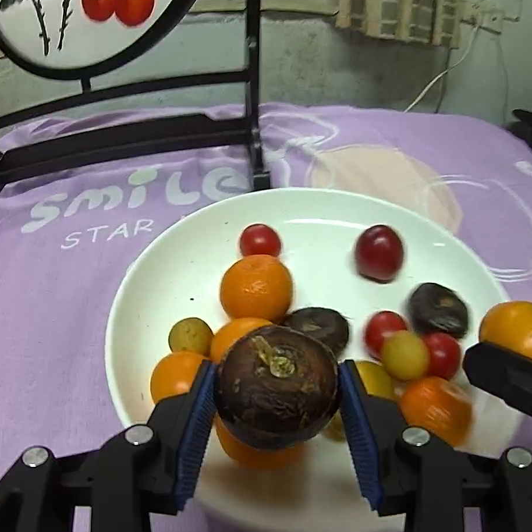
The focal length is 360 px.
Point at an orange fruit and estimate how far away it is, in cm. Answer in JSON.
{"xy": [258, 282], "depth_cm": 20.2}
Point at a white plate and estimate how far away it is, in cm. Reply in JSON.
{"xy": [312, 499], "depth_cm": 14.5}
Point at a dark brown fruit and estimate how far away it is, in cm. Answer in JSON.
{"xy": [277, 379], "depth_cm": 10.4}
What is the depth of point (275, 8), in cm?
72.8
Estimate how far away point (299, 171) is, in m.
0.36
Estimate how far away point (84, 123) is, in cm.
41.8
